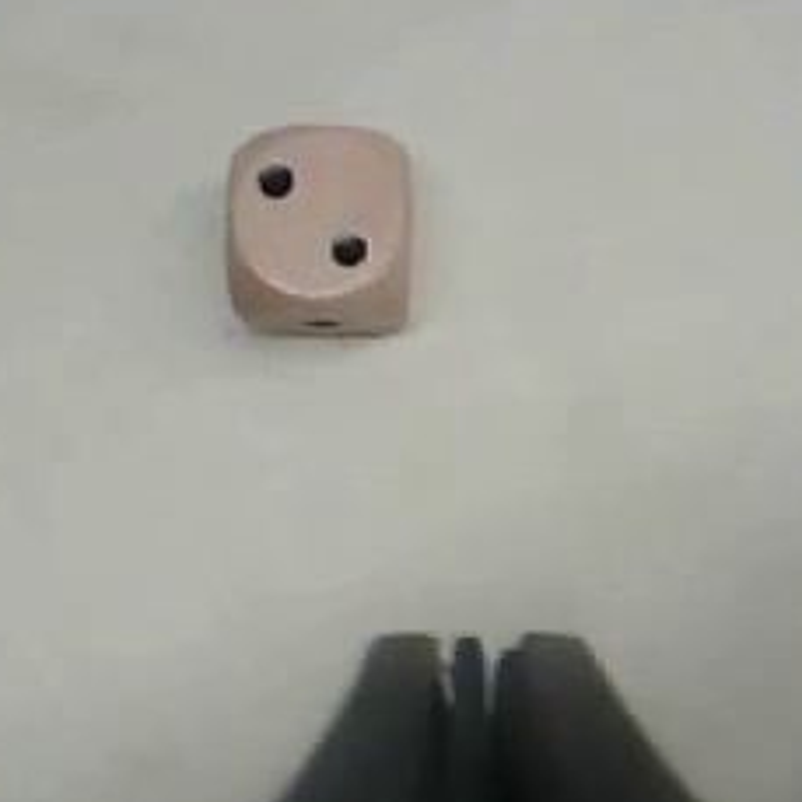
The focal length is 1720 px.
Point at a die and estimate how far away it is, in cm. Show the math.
Position in the image: (320, 190)
Edge pixels: (229, 231), (411, 231)
Span in pixels = 411 - 229 = 182 px
Physical span ≈ 2.8 cm
Depth = focal length * physical span / span in pixels = 1720 * 2.8 / 182 = 26.5 cm
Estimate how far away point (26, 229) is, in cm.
29.8
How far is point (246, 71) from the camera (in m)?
0.303
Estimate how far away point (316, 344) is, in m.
0.298
